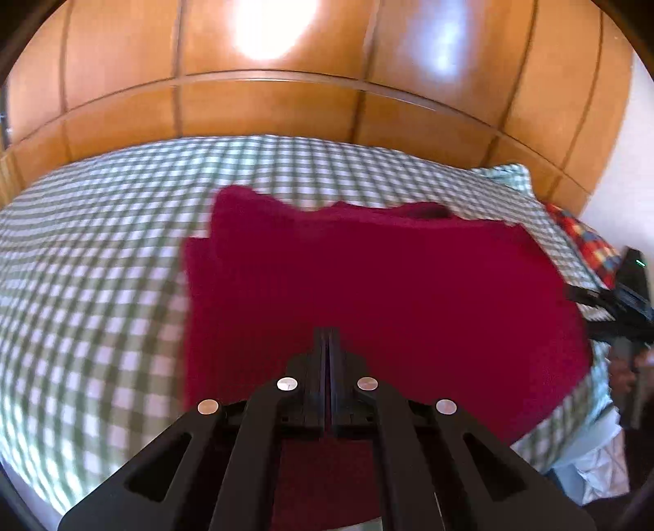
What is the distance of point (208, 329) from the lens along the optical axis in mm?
147

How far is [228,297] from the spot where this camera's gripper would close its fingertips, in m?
0.077

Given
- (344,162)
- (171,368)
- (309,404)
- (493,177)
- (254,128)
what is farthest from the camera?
(493,177)

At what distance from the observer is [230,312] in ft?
0.513

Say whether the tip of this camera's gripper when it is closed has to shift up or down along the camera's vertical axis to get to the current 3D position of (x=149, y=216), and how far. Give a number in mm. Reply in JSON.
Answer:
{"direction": "up", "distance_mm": 104}

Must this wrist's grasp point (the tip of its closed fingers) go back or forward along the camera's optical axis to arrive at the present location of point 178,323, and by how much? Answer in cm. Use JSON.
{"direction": "forward", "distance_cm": 3.6}

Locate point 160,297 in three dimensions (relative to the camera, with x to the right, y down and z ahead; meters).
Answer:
(-0.140, 0.021, 0.179)

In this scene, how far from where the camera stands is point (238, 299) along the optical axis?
163 millimetres

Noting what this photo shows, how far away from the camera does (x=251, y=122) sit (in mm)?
457

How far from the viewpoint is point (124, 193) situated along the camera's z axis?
0.889 ft

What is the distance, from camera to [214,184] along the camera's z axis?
30.3 centimetres

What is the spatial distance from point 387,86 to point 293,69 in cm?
20.2

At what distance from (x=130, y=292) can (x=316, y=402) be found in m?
0.201

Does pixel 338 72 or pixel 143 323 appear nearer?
pixel 143 323

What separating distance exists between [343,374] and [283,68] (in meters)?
0.543

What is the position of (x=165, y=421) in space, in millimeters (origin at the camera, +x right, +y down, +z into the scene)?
(-102, 94, 115)

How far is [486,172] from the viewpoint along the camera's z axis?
1.857 ft

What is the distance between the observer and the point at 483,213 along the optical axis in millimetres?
392

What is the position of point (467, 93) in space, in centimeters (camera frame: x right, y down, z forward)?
(33.5, -42.9, 41.7)

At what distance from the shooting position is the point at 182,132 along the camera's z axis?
17.28 inches

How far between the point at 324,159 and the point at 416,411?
398 millimetres

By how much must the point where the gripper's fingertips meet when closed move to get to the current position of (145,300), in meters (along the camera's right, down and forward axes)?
(-0.154, -0.012, 0.043)

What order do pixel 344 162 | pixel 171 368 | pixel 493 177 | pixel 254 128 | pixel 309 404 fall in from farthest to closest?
pixel 493 177 → pixel 254 128 → pixel 344 162 → pixel 171 368 → pixel 309 404

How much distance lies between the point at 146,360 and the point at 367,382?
0.158 meters

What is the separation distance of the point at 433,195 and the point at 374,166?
0.367ft

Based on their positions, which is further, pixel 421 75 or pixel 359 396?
pixel 421 75

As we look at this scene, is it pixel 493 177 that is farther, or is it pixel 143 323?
pixel 493 177
